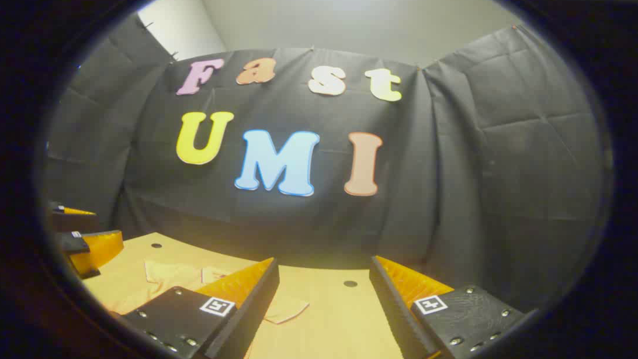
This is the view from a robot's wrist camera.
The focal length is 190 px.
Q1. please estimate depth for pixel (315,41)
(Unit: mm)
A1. 945 mm

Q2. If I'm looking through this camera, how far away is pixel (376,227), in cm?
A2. 75.0 cm

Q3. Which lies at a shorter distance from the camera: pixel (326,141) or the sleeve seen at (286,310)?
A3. the sleeve seen at (286,310)

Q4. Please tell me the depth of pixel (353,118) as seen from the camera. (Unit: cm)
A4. 81.3 cm

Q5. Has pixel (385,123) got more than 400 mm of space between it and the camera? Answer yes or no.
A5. yes

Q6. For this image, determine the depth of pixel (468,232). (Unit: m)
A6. 0.545 m

